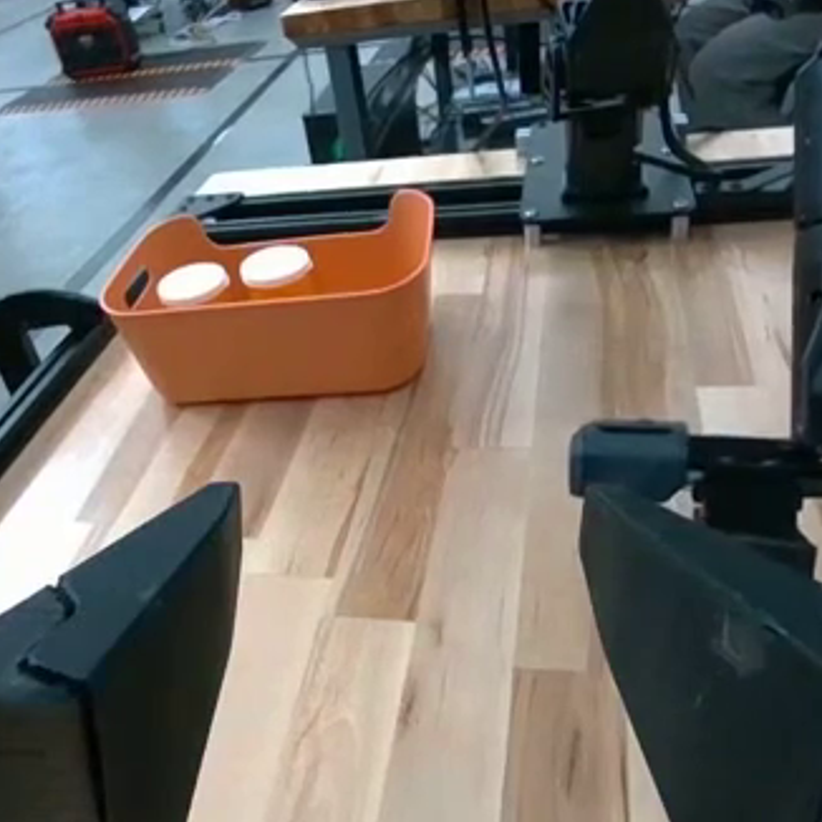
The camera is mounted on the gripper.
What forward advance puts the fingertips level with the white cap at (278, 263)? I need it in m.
I'd say 0.429 meters.
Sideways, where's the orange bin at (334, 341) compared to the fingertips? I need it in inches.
About 0.9 inches to the left.
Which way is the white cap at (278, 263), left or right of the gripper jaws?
Confirmed: left.
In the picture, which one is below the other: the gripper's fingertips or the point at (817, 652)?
The point at (817, 652) appears below the gripper's fingertips in the picture.
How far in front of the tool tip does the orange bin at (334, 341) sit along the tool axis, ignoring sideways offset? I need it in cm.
About 35.3 centimeters along the axis.
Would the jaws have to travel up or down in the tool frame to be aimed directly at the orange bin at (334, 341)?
Shift down.
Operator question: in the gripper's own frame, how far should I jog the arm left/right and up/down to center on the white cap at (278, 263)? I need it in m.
It's 0.060 meters to the left and 0.053 meters down.
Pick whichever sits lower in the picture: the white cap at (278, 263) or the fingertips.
In the picture, the fingertips appear lower than the white cap at (278, 263).
